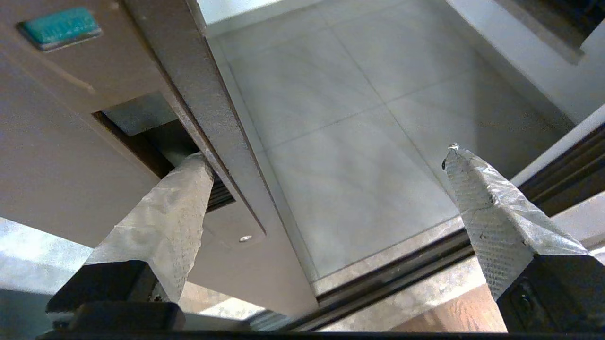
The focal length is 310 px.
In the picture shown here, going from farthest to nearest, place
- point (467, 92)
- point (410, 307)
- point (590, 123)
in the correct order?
point (467, 92)
point (410, 307)
point (590, 123)

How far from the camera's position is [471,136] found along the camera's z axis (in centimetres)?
143.4

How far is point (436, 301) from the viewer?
3.628 feet

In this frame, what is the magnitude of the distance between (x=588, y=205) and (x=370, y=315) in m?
0.727

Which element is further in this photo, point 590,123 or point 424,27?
point 424,27

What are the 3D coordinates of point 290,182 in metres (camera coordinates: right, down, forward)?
(-0.051, 0.041, 1.385)

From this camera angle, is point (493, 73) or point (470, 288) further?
point (493, 73)

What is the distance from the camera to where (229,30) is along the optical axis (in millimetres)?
1798

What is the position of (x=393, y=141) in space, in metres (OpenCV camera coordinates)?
(0.428, -0.151, 1.442)

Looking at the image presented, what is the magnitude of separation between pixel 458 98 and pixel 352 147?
0.602m

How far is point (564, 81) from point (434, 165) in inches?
25.28

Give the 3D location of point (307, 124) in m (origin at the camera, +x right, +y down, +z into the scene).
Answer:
(0.029, -0.238, 1.504)

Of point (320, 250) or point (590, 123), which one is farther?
point (320, 250)

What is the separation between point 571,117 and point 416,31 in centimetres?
85.4

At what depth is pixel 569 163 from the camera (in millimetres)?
761

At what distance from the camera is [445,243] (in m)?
1.213

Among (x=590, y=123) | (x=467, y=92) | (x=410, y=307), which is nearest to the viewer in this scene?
(x=590, y=123)

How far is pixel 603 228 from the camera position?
82.6 centimetres

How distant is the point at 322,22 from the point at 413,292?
148.3 centimetres

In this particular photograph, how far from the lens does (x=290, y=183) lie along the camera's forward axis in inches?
54.43

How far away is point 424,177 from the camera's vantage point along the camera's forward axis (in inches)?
53.89

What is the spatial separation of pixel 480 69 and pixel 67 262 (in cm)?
214.4

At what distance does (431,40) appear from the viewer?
166.8 centimetres
